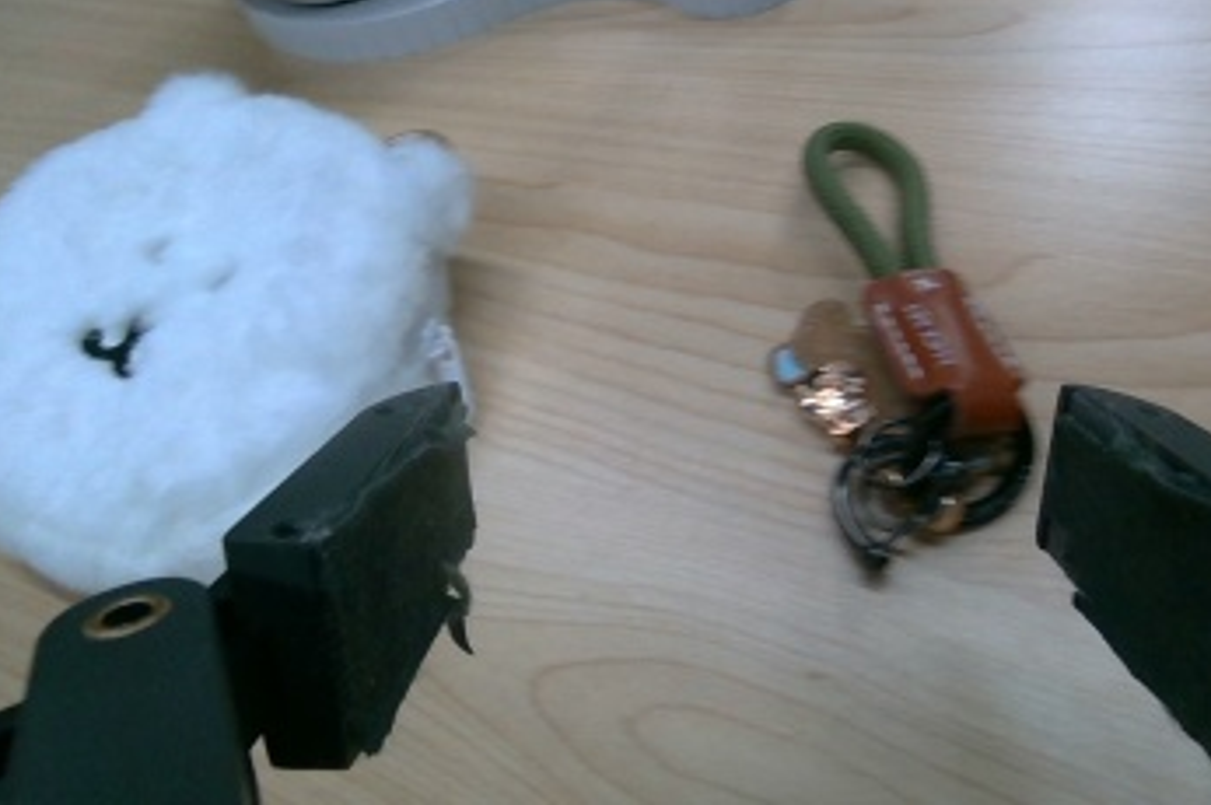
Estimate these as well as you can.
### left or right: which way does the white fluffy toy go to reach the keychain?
right

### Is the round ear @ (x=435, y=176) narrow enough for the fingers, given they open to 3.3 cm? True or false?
True.

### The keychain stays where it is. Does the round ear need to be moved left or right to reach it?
right

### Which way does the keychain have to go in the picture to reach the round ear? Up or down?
up

